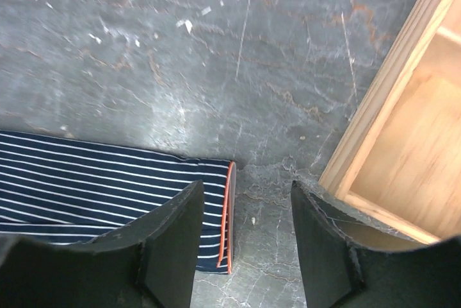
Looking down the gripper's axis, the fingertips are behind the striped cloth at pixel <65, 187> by 0.036 m.
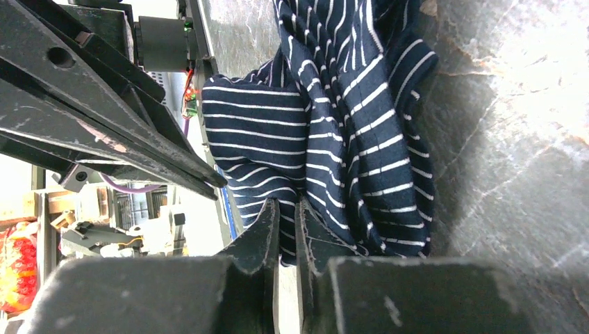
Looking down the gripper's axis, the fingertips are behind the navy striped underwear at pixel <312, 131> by 0.006 m.
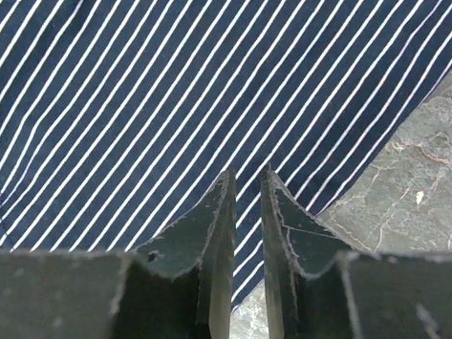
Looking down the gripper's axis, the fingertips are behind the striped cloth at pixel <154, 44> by 0.056 m.
